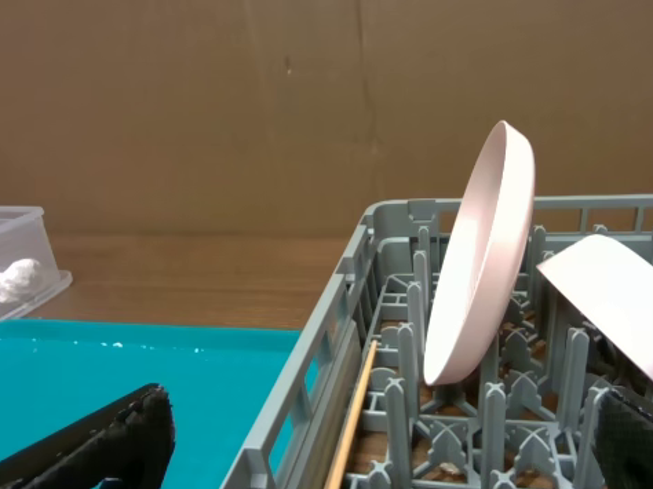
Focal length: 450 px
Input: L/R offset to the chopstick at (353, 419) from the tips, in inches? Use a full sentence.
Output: Lining my fingers up with the chopstick at (353, 419) takes a sideways move of 0.8 in left.
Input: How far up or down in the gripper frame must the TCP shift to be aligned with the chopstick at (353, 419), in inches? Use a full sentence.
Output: The tool-frame vertical offset from the gripper line to the chopstick at (353, 419) comes out to 6.4 in down.
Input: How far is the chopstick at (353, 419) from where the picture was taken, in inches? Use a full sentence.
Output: Judging by eye, the chopstick at (353, 419) is 12.0 in from the camera.
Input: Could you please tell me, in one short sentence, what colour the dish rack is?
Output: The dish rack is grey.
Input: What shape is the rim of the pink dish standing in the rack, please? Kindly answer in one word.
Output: Round
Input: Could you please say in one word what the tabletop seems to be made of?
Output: Wood
